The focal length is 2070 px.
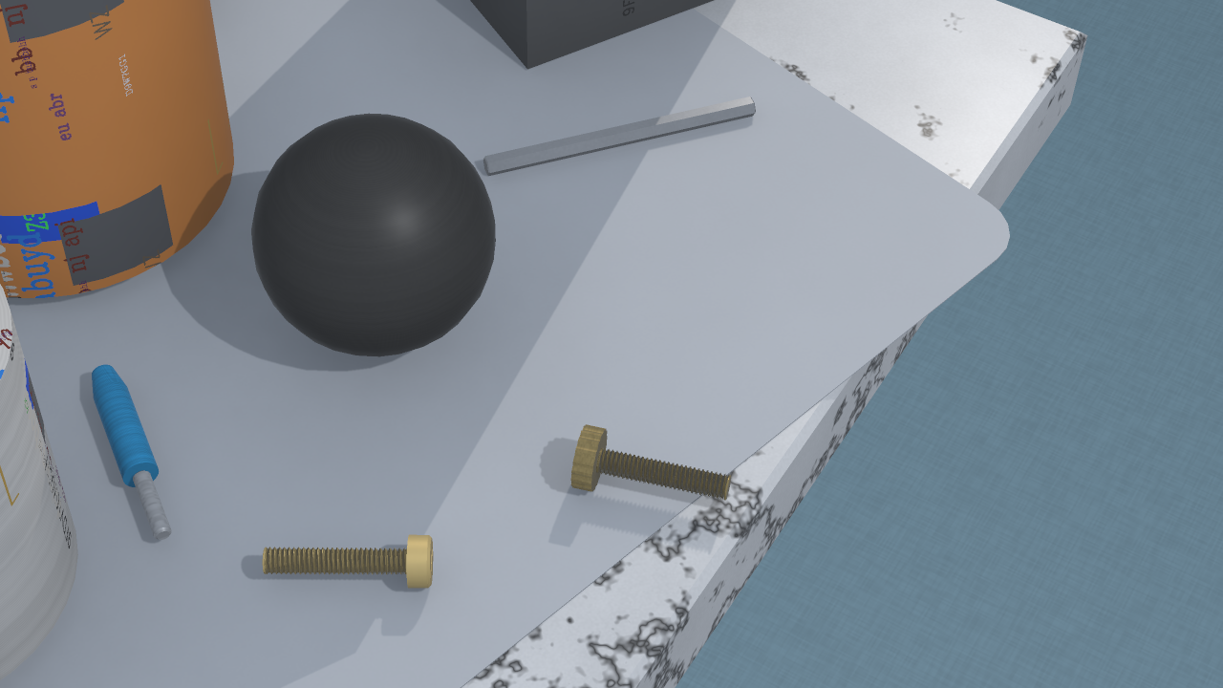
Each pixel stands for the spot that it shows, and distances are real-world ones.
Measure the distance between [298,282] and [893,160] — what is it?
167mm

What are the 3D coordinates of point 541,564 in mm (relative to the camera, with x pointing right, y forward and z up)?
(-15, 452, -48)

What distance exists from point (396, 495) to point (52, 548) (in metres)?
0.08

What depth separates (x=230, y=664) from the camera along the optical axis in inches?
17.08

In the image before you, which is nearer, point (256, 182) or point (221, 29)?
point (256, 182)

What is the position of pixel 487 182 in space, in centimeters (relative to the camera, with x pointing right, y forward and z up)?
(-3.2, 53.0, 4.1)

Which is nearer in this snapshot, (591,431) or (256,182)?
(591,431)

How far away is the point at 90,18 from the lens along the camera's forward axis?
440 millimetres

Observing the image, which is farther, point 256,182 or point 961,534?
point 961,534

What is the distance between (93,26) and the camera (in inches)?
17.41

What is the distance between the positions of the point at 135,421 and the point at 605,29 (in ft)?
0.58

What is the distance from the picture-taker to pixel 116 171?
1.550ft

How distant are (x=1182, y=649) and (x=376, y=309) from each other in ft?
3.76

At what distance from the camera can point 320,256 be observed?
45.2 cm

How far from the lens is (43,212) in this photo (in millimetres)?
472

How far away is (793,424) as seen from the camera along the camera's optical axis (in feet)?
1.57

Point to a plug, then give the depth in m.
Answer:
(129, 444), 0.462 m

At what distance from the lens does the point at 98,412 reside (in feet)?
1.55
